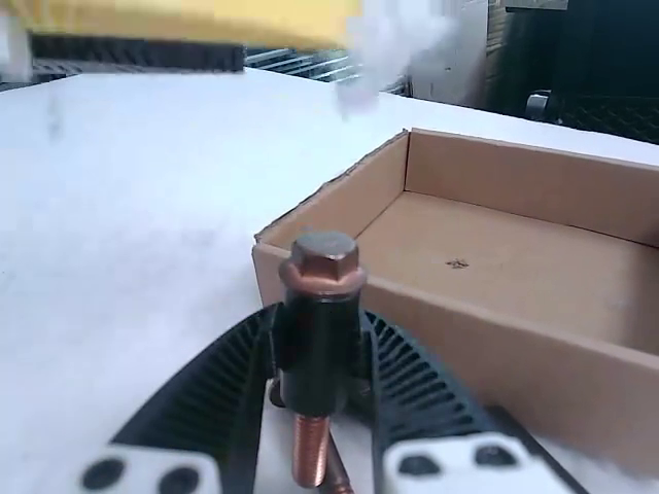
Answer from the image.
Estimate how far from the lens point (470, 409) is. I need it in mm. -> I'd say 88 mm.
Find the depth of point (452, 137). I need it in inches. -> The depth is 11 in.
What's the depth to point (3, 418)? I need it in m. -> It's 0.16 m away.
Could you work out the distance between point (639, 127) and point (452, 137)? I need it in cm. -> Roughly 51 cm.
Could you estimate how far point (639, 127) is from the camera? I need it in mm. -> The camera is 633 mm from point (639, 127).
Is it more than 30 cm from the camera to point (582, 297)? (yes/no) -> no
